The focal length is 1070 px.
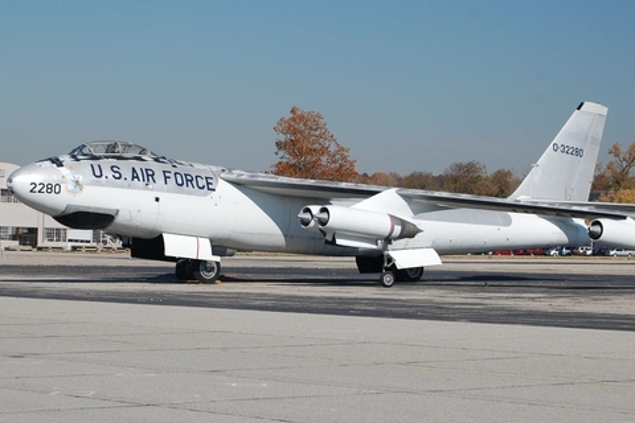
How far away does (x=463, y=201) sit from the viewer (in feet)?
111

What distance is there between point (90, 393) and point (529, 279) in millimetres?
31119

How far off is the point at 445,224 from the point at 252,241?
6.78 m

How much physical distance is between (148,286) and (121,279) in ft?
16.1

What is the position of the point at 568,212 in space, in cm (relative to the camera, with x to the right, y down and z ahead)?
(799, 2, 3383)

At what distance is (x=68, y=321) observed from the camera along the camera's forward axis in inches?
704

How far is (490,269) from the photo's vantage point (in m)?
52.5

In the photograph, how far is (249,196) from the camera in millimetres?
32829

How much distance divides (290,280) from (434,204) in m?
5.41

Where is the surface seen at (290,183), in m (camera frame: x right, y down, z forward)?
(-0.82, -0.86, 32.46)

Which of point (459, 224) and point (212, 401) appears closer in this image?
point (212, 401)

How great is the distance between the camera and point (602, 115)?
39.8 meters

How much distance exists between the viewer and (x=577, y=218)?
37.3 m

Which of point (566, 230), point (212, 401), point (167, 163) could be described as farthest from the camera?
point (566, 230)

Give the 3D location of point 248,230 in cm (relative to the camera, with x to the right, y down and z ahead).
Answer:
(-212, 59, 3263)

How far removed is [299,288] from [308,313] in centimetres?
953

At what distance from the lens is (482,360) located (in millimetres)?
13222

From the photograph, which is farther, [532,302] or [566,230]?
[566,230]

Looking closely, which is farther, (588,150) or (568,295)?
(588,150)

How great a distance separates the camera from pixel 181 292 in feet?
89.6

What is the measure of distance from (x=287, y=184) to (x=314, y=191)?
1.14 meters

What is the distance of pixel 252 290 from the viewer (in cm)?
2877

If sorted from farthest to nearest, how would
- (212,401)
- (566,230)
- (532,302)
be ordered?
(566,230) → (532,302) → (212,401)
